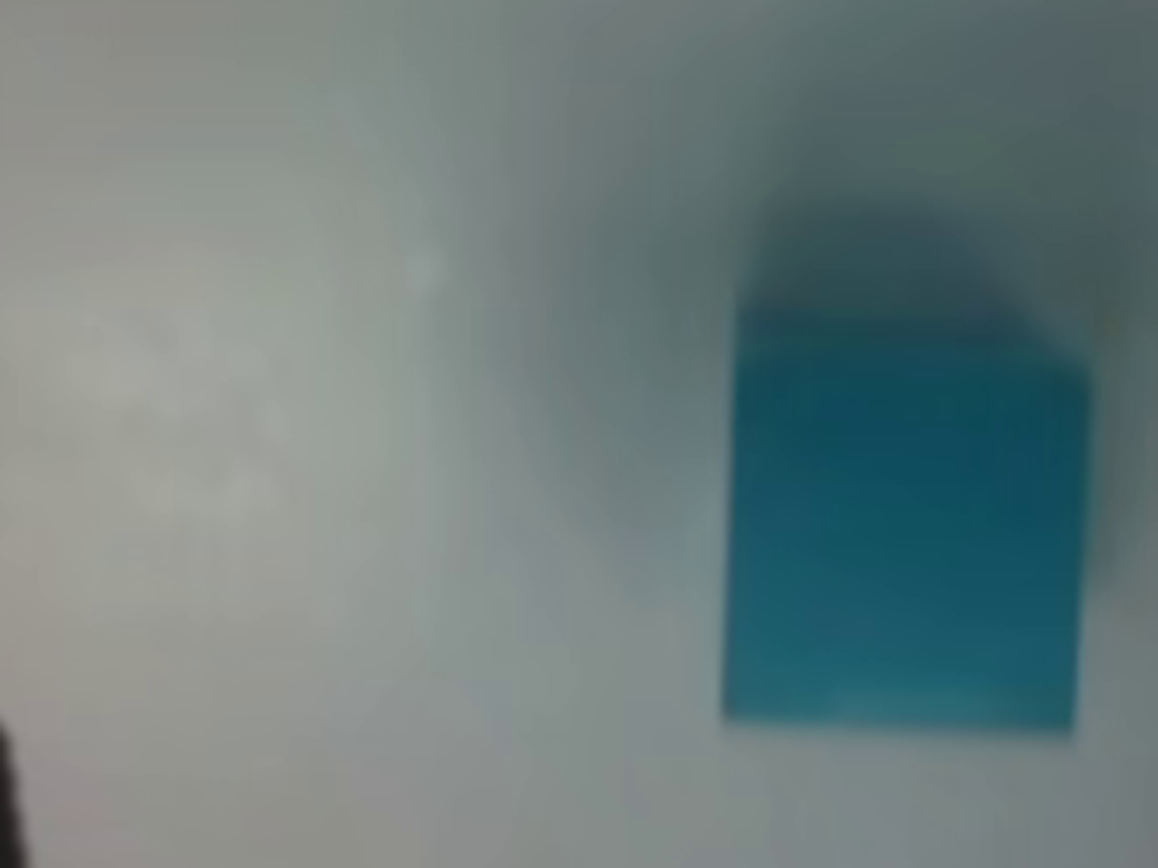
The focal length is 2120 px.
[request] Not the length, the width: how wide is the blue block at 911,460 (inches)? Tell me briefly.
[reply] Maybe 1.5 inches.
[request] Tell me the distance between the camera and the blue block at 911,460. Give it in inches. Answer in a sentence.
[reply] I'd estimate 9.3 inches.
